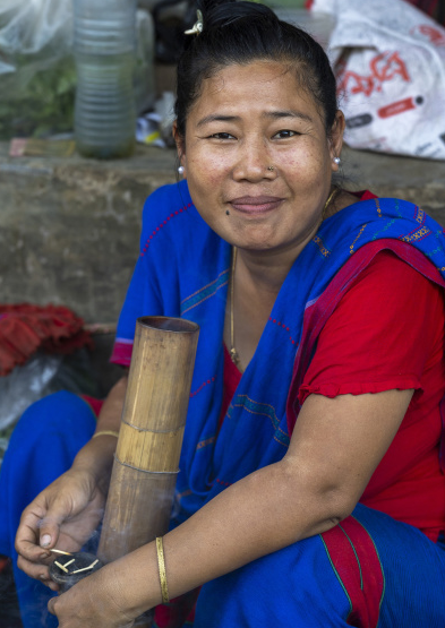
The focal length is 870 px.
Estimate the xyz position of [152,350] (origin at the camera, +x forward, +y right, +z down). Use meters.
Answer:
(1.42, -0.11, 0.06)

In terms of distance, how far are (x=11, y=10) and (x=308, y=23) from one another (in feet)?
3.45

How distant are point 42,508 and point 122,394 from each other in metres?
0.36

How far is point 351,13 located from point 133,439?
2.08m

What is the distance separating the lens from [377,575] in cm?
151

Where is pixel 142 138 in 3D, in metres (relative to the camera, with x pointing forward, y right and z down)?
(3.21, -0.29, -0.64)

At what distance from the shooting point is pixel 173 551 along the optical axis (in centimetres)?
145

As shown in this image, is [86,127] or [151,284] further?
[86,127]

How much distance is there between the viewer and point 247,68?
1604 millimetres

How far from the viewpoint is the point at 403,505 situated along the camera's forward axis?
176cm

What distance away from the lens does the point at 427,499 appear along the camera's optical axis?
1.76m

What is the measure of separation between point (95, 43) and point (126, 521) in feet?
6.35

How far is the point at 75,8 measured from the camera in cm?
295

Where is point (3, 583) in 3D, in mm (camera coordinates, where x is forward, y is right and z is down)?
(1950, -491, 605)

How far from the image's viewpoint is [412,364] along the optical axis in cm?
153

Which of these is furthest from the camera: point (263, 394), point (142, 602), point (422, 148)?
point (422, 148)

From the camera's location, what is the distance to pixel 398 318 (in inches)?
59.6

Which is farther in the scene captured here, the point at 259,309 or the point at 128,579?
the point at 259,309

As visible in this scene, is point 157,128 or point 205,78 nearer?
point 205,78

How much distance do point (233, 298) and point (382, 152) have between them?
1289mm

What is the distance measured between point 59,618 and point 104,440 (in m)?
0.47

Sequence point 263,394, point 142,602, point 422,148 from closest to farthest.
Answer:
point 142,602 → point 263,394 → point 422,148

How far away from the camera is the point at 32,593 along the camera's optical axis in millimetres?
1826
